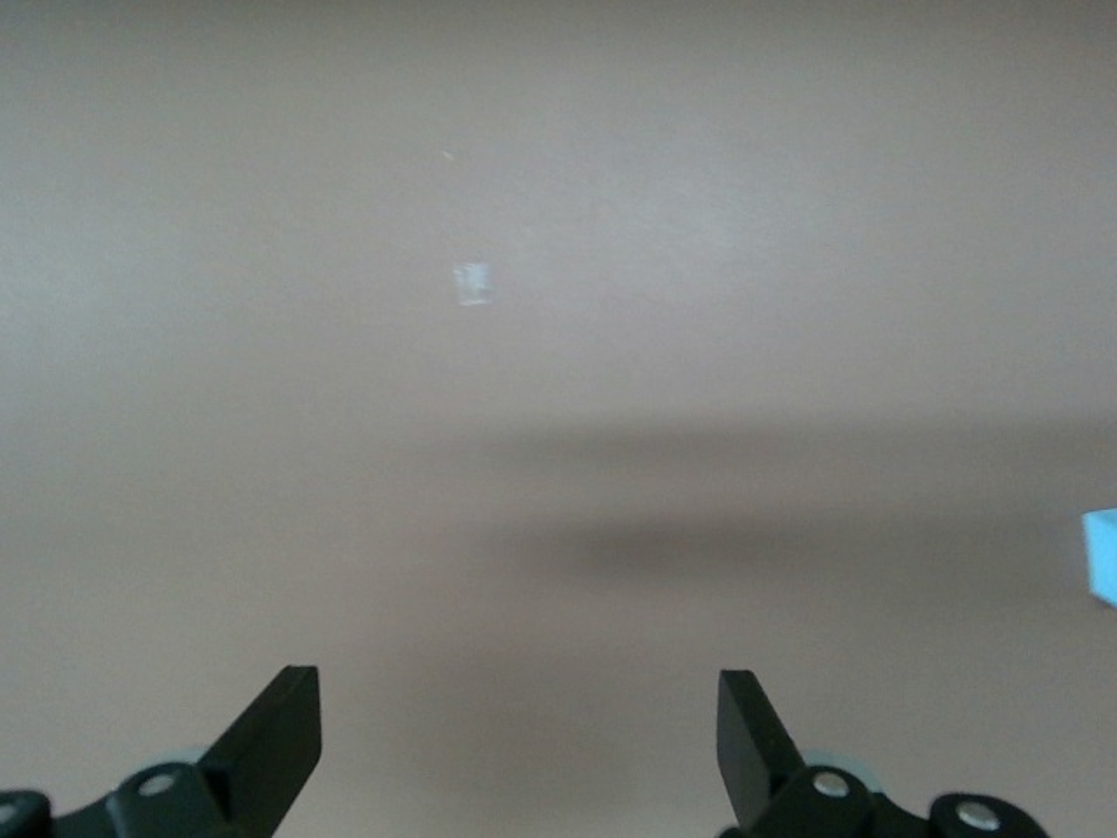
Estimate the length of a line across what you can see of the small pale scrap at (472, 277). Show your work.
Actual size ~ 3.2 cm
Edge pixels: (470, 262), (477, 305)
Size in the image = sqrt((477 - 470)**2 + (305 - 262)**2) = 44 px
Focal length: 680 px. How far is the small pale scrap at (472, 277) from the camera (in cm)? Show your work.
Distance = focal length * actual size / size in the image = 680 * 3.2 / 44 = 49.5 cm
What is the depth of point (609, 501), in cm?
51.2
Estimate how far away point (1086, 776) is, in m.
0.49
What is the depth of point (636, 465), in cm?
50.5
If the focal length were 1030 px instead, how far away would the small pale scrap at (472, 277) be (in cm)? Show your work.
Distance = focal length * actual size / size in the image = 1030 * 3.2 / 44 = 74.9 cm
